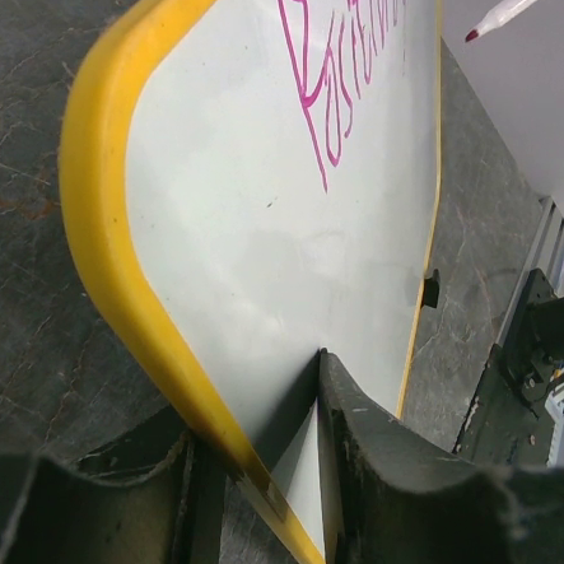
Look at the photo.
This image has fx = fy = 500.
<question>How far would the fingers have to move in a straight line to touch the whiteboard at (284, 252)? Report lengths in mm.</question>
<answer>47 mm, roughly.</answer>
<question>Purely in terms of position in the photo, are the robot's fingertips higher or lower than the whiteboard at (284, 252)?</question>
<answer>The robot's fingertips are lower in the photo.</answer>
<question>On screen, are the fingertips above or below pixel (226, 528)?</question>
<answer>The fingertips appear above pixel (226, 528) in the camera image.</answer>
